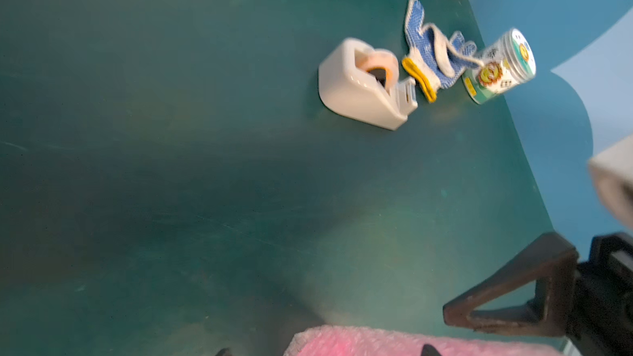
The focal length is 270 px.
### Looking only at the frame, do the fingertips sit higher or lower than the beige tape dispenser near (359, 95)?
The fingertips are lower in the frame.

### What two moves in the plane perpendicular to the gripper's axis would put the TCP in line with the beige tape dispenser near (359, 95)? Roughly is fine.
Move the gripper 3 cm right and 4 cm up.

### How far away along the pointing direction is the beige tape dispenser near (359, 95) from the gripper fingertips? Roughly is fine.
About 22 cm.

